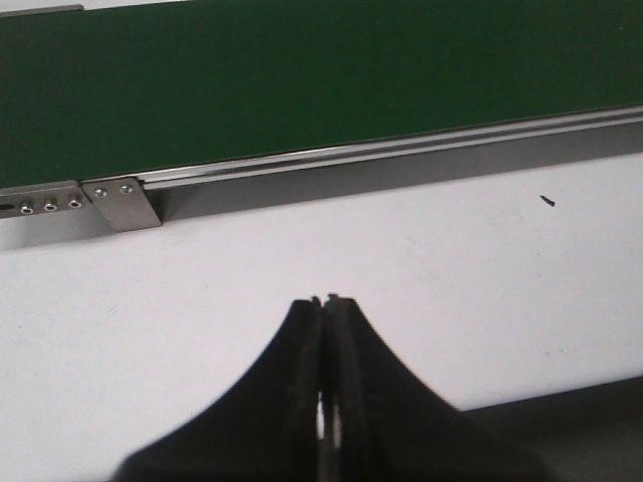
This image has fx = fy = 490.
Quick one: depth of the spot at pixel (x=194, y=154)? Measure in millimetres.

323 mm from the camera.

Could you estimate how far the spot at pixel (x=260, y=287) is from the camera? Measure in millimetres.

About 357 mm from the camera.

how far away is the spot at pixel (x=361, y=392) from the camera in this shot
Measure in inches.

3.0 in or so.

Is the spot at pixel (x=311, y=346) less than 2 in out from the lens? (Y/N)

N

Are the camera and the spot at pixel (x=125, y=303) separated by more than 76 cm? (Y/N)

N

